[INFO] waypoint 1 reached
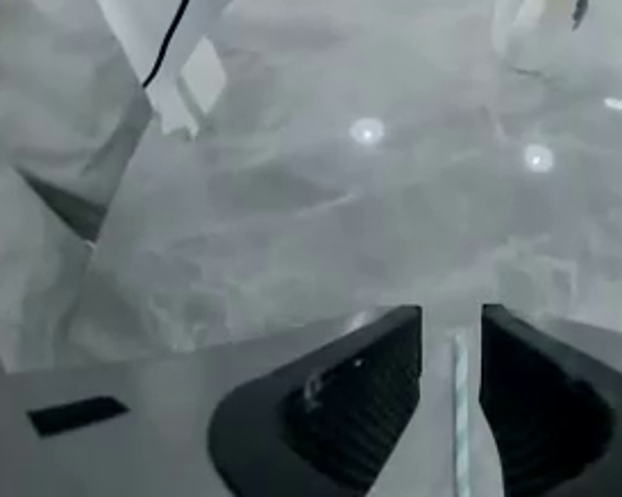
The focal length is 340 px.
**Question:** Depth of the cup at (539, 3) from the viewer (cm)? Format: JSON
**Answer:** {"answer_cm": 15.3}

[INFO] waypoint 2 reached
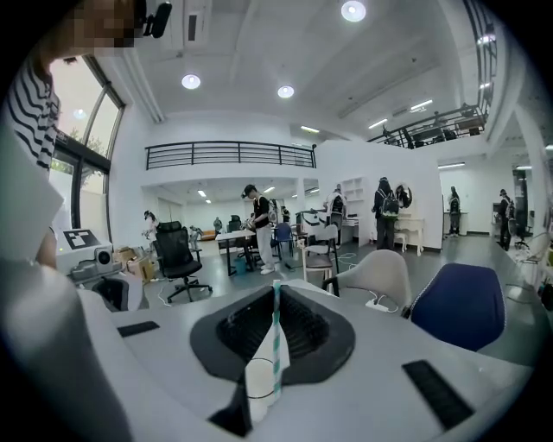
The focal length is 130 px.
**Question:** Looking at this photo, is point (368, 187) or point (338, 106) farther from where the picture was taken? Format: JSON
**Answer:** {"answer": "point (338, 106)"}

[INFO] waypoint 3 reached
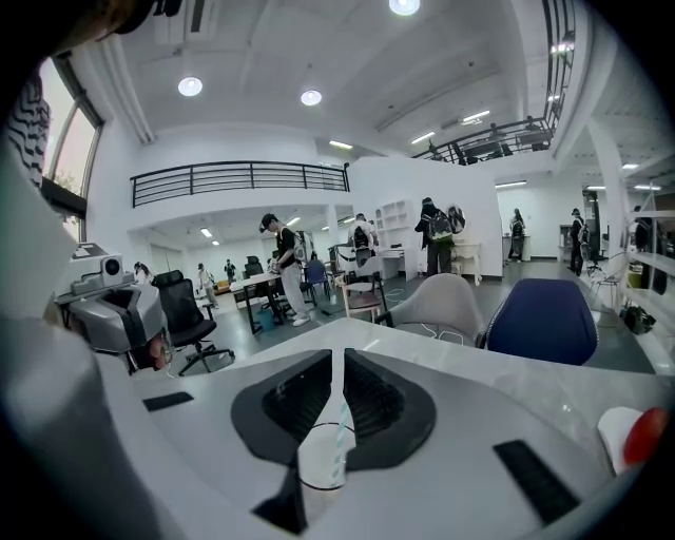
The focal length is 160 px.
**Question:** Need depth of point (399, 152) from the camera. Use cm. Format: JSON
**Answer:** {"answer_cm": 573.5}

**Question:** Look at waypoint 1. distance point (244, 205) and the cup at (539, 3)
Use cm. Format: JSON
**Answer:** {"answer_cm": 24.3}

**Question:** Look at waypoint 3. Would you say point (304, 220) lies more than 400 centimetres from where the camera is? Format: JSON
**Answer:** {"answer": true}

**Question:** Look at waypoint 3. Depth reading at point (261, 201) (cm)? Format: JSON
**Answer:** {"answer_cm": 348.5}

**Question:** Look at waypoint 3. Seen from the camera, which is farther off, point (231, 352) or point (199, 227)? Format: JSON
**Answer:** {"answer": "point (199, 227)"}

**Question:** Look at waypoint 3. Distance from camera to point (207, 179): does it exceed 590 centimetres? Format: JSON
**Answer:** {"answer": false}

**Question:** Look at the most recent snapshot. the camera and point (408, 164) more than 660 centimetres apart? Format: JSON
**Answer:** {"answer": false}

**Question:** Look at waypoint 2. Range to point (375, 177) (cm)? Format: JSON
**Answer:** {"answer_cm": 281.8}

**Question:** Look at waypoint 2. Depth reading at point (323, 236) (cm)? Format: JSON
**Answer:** {"answer_cm": 222.3}

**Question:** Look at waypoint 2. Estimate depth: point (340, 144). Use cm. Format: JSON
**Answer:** {"answer_cm": 356.1}

